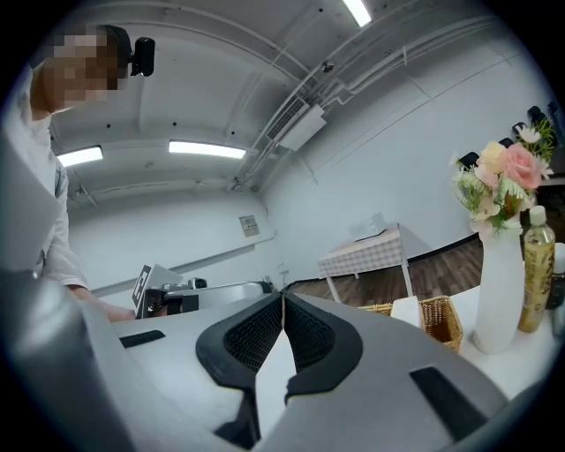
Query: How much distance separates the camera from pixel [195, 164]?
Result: 2248 millimetres
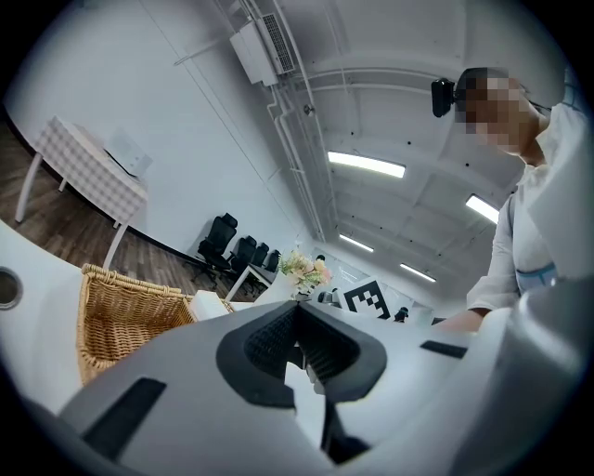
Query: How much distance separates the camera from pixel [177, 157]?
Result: 1392 millimetres
